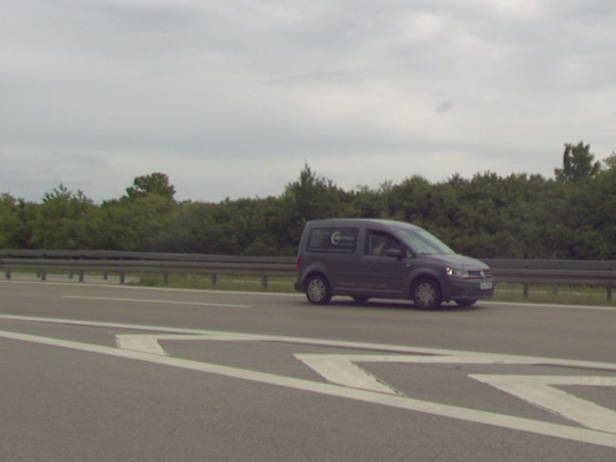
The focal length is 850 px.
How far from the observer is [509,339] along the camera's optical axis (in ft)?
37.4

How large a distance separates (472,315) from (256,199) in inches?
1599

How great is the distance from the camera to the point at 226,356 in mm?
10371

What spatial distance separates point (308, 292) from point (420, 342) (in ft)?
23.1

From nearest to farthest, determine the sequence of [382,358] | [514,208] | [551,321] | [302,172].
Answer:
1. [382,358]
2. [551,321]
3. [514,208]
4. [302,172]

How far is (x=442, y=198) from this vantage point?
1768 inches

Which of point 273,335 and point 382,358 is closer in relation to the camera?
point 382,358

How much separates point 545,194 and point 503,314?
91.5 ft

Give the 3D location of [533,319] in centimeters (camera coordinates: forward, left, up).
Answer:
(1459, -397, -152)

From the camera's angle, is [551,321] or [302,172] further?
[302,172]

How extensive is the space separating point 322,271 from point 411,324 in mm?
4267

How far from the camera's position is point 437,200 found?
45.0 meters

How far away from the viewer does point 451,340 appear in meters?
11.4

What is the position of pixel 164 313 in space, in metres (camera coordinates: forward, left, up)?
(16.96, 2.73, -1.54)

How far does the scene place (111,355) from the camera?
10.8 metres

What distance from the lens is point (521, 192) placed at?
139 ft

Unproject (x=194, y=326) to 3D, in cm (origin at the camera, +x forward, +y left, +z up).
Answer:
(1409, 178, -150)

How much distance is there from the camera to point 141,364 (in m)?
10.0

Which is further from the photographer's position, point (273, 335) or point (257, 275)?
point (257, 275)

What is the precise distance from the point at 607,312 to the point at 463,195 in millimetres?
29223

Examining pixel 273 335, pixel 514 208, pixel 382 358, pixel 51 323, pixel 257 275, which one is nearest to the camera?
pixel 382 358

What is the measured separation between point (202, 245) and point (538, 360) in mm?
43244

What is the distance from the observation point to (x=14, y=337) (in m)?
12.9
